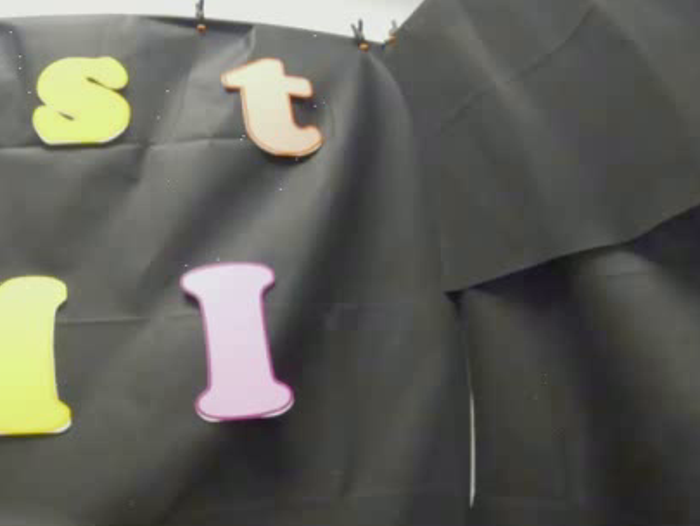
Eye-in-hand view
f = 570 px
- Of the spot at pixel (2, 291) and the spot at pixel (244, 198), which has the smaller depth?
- The spot at pixel (2, 291) is closer.
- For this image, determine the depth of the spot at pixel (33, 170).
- Somewhere near 0.895 m.
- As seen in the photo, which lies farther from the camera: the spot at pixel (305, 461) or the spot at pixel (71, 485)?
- The spot at pixel (305, 461) is deeper.
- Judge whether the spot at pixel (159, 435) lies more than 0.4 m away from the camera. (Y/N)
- Y
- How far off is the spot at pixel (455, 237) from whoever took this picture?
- I'd say 1.131 m.
